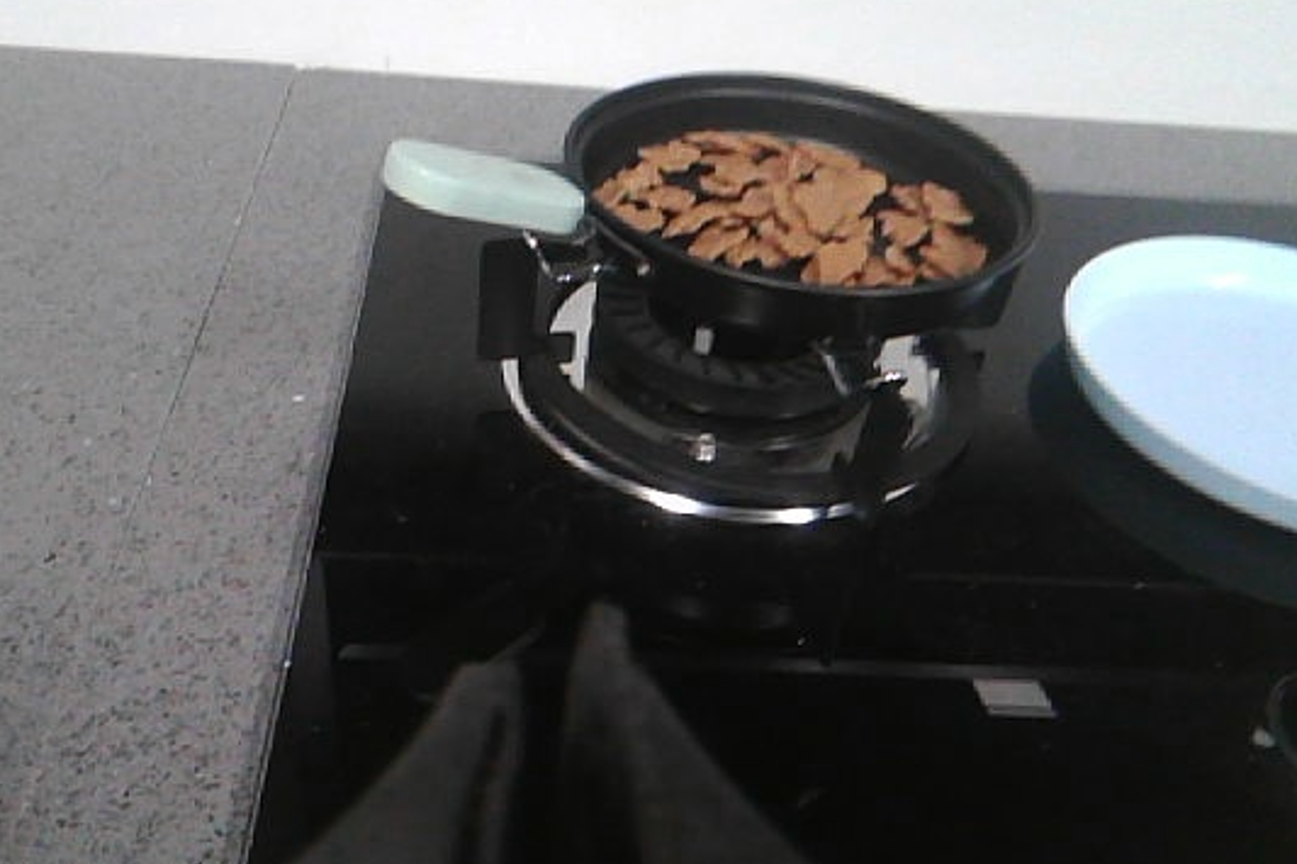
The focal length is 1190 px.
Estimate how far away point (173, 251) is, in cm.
51.5
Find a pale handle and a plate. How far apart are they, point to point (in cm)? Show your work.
Pale handle: at (448, 178), depth ≈ 33.0 cm
Plate: at (1205, 337), depth ≈ 49.5 cm
Difference across the image ≈ 29.7 cm
Depth difference = 49.5 − 33.0 = 16.5 cm
Total distance = √(difference across the image² + depth difference²) = √(29.7² + 16.5²) = 34.0 cm
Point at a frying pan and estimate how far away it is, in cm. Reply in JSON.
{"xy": [901, 139], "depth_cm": 46.7}
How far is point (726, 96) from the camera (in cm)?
47.8
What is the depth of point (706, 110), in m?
0.478
